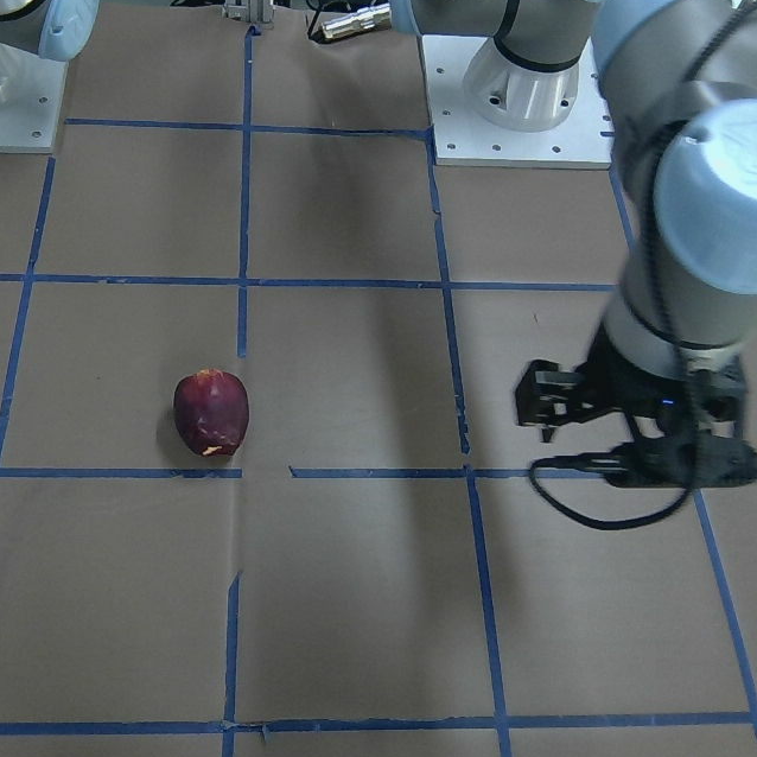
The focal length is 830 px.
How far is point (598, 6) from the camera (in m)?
0.472
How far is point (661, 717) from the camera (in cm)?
75.2
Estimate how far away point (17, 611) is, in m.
0.773
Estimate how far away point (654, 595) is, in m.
0.808
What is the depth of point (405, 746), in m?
0.730
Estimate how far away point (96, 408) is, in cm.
87.9
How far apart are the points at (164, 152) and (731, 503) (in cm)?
77.3
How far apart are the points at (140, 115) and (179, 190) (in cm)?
14.1
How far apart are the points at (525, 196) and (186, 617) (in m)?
0.657
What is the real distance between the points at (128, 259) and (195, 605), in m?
0.415
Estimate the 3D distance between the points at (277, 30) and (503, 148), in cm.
37.3
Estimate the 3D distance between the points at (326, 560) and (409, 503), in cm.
10.4
